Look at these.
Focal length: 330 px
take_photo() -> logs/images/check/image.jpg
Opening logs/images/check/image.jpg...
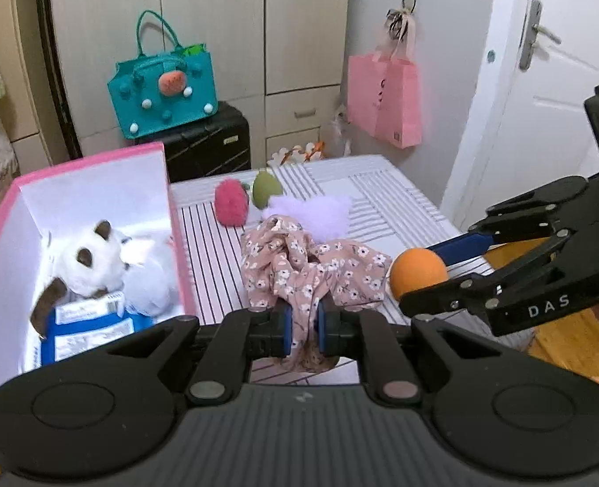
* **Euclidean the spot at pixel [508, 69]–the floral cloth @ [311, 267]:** 89.3 centimetres
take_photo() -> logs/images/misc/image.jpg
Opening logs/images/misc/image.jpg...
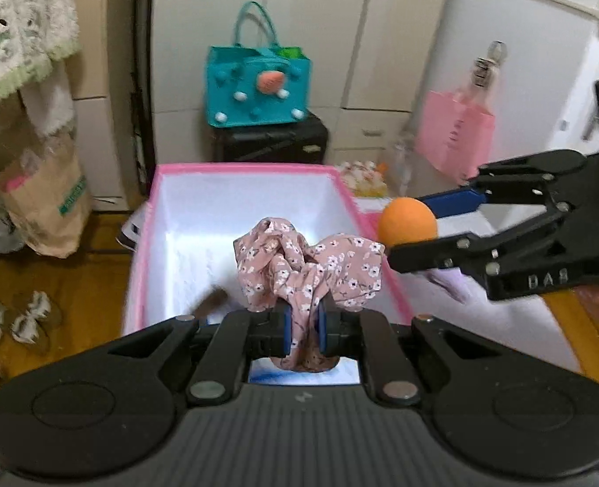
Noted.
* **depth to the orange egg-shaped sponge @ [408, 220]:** 18.6 centimetres
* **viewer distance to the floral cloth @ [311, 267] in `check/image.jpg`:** 14.9 centimetres
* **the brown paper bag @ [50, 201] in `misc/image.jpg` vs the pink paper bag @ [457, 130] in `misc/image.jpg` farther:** the pink paper bag
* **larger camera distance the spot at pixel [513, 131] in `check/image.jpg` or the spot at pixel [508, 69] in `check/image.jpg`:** the spot at pixel [513, 131] in `check/image.jpg`
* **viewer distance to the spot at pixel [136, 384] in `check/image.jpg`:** 5.9 centimetres
